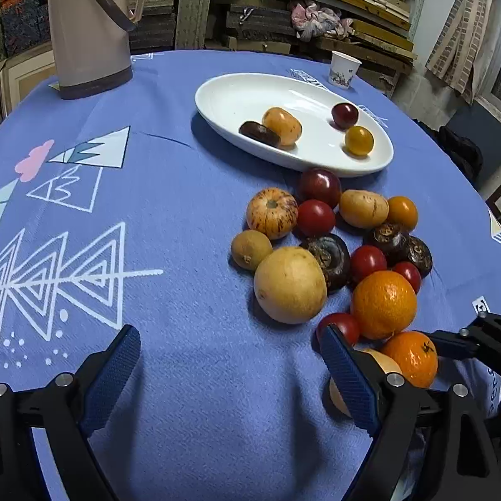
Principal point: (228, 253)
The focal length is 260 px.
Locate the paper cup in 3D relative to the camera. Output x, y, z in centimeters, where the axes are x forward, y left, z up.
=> (42.5, -26.0, 42.7)
